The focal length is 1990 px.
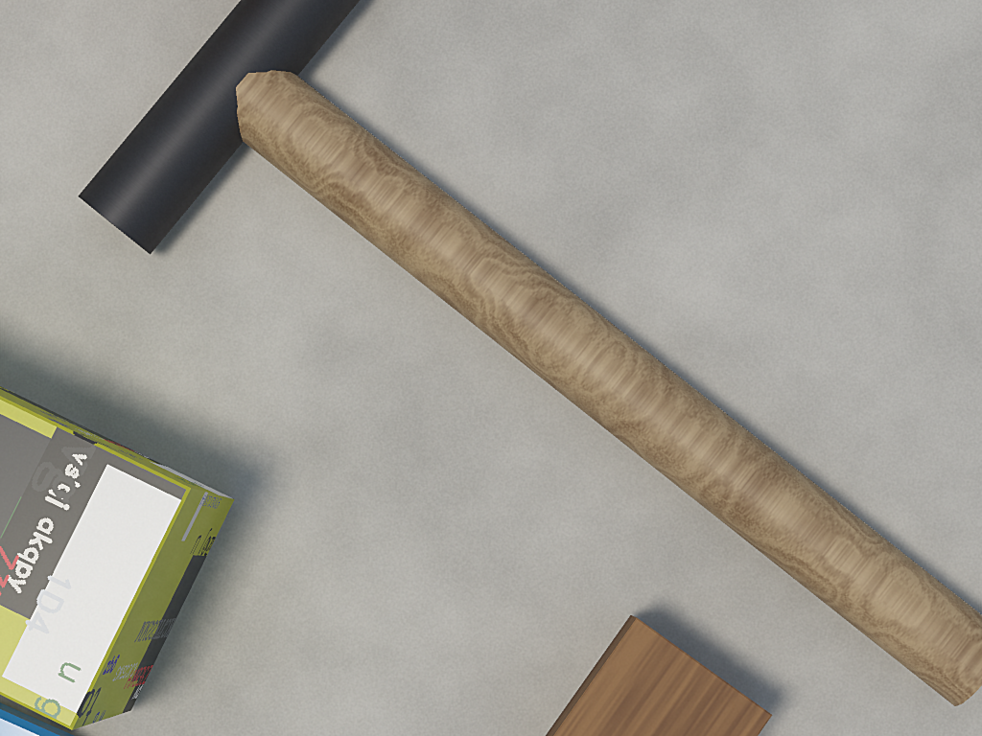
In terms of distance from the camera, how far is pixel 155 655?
0.574 m

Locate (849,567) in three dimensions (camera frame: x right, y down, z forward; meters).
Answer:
(0.099, 0.055, 0.551)

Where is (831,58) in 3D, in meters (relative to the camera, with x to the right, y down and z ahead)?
(0.101, -0.092, 0.592)

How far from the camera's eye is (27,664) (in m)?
0.504

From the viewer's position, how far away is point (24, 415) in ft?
1.675

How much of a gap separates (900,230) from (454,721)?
194mm

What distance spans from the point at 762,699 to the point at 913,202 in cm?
15.2

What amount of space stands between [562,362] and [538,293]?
0.021m

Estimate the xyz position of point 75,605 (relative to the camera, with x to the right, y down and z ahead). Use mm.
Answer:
(-105, 60, 505)

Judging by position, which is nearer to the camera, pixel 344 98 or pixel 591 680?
pixel 591 680

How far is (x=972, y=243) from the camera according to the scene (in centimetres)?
58.5

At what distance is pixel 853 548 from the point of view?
551 millimetres

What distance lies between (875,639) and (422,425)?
0.469 ft

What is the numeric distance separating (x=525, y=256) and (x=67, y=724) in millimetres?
182

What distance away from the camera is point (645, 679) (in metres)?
0.537

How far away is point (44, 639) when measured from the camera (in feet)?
1.655

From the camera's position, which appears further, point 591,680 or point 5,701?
point 5,701

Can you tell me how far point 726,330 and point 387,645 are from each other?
0.135m

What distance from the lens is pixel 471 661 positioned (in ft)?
1.888

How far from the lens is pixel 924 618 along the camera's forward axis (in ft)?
1.800
